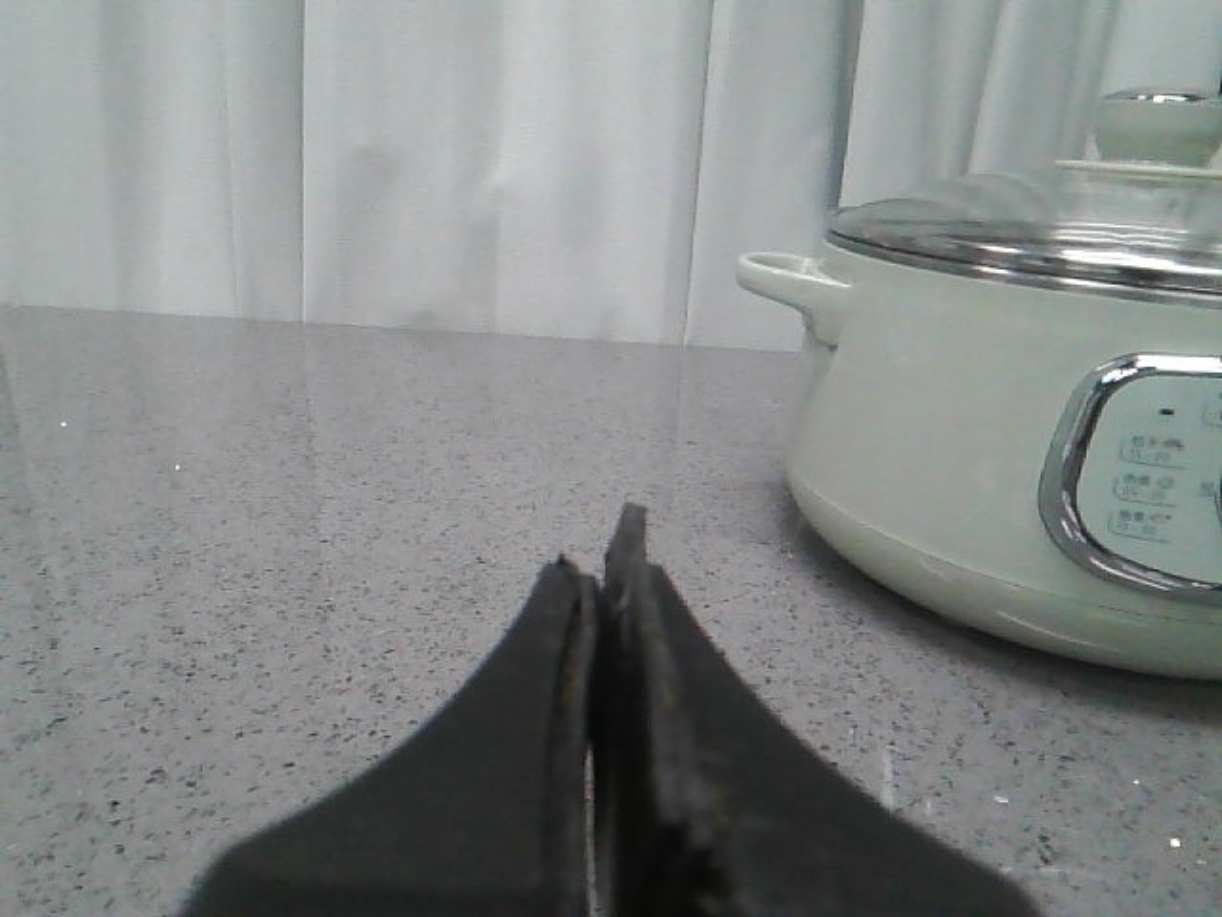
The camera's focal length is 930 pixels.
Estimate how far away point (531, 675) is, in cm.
8.9
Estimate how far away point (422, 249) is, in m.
0.765
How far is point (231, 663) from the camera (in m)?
0.302
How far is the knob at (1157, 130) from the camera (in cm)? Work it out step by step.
Physical span ≈ 2.4 cm
Opposite edges: (1155, 161), (1161, 93)
Span in pixels = √((1161 - 1155)² + (161 - 93)²) = 68 px
Distance from the camera = focal length × physical span / span in pixels = 930 × 2.4 / 68 = 32.8 cm
